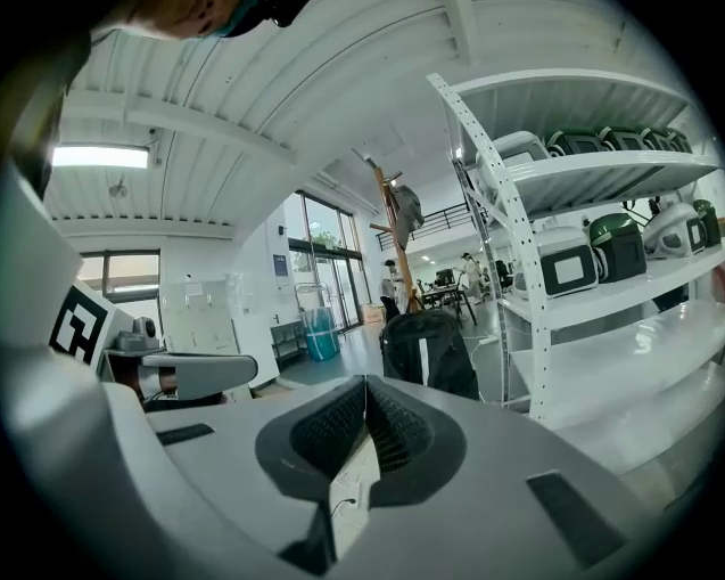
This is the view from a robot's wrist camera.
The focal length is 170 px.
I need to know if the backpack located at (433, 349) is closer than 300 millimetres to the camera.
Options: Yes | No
No
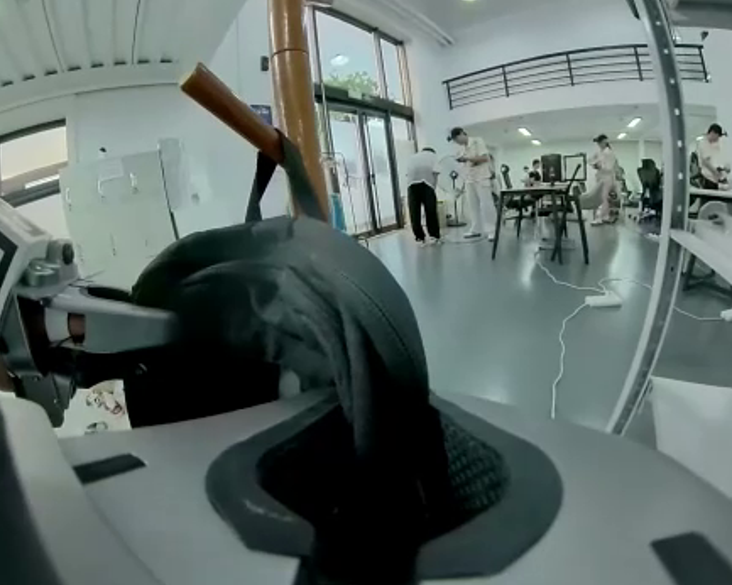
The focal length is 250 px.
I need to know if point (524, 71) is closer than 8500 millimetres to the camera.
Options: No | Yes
Yes
